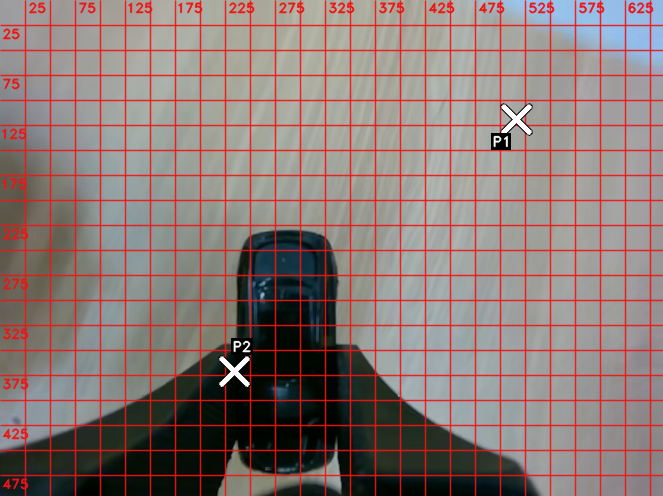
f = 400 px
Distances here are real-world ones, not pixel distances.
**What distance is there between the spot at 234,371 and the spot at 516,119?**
0.19 meters.

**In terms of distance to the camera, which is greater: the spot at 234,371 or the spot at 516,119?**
The spot at 516,119.

